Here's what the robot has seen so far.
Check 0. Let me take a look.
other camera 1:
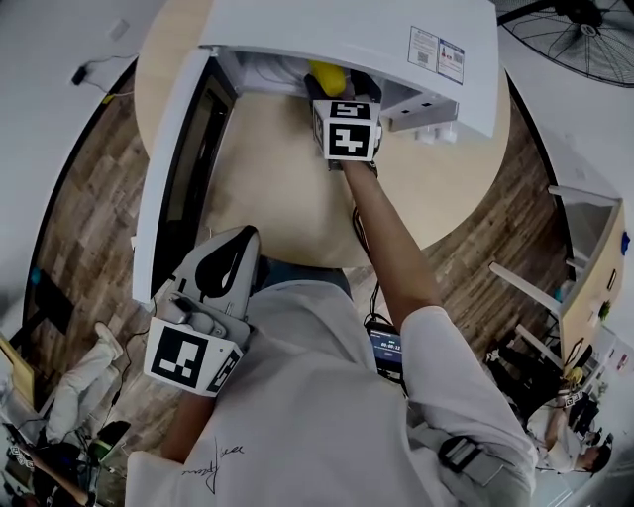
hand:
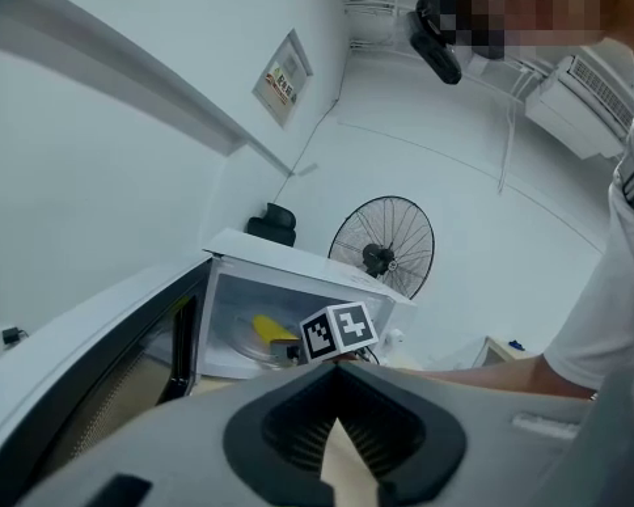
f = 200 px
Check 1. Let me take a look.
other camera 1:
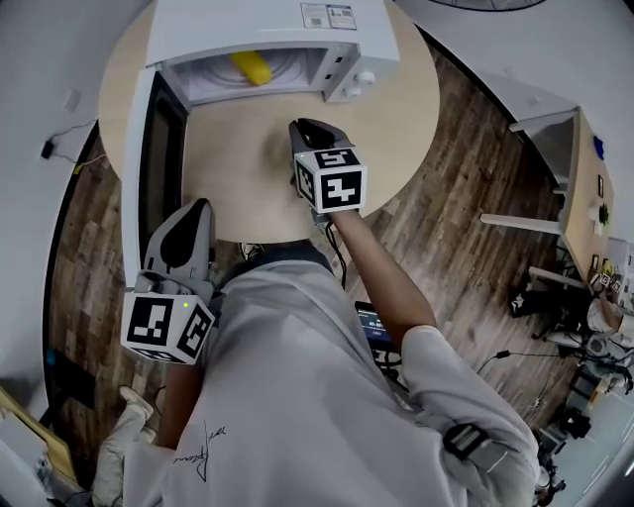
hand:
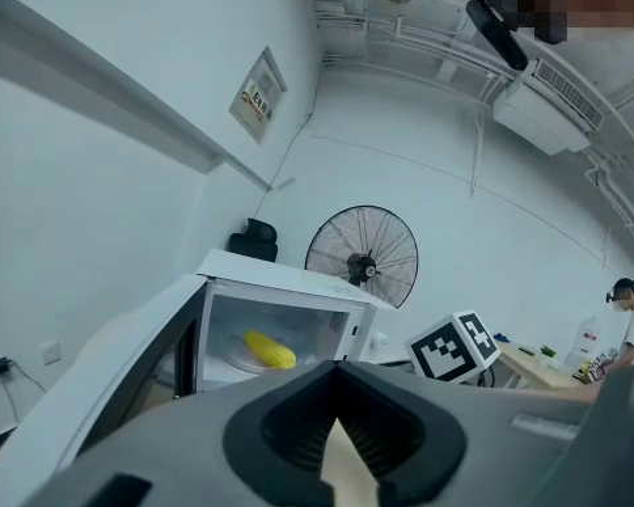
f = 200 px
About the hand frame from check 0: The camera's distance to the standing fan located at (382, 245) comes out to 3.7 ft.
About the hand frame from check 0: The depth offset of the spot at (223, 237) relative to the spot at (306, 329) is 0.4 ft.
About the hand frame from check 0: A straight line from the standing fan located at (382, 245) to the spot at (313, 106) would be 4.5 ft long.
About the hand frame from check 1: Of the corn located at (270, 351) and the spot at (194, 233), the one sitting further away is the spot at (194, 233).
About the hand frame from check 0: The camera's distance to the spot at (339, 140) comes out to 5.6 ft.
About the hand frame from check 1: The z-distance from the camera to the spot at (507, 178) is 4.8 ft.
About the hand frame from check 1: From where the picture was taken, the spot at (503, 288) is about 4.8 ft away.
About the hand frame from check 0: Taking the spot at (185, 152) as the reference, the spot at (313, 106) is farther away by 2.1 ft.
